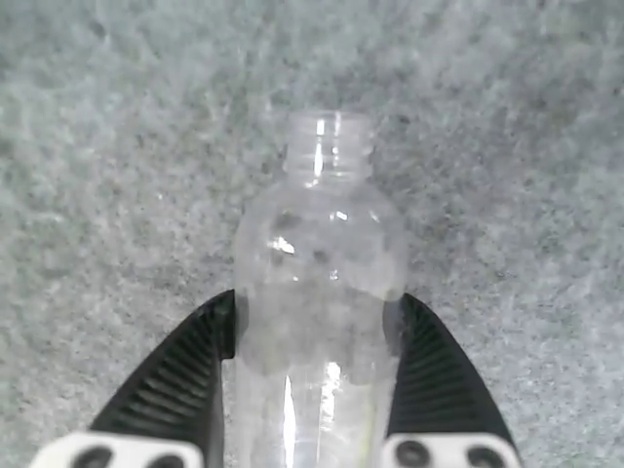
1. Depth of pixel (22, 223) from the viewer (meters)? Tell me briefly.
The image puts pixel (22, 223) at a depth of 0.113 meters.
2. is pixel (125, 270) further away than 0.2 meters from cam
nope
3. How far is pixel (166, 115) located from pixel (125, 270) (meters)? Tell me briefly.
The Euclidean distance from pixel (166, 115) to pixel (125, 270) measures 0.044 meters.
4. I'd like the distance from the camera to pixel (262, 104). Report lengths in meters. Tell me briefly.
Along the camera's viewing axis, pixel (262, 104) is 0.100 meters out.
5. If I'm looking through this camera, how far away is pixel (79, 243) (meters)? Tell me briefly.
The z-distance from the camera to pixel (79, 243) is 0.115 meters.
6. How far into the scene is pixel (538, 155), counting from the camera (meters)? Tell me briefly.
The image puts pixel (538, 155) at a depth of 0.103 meters.
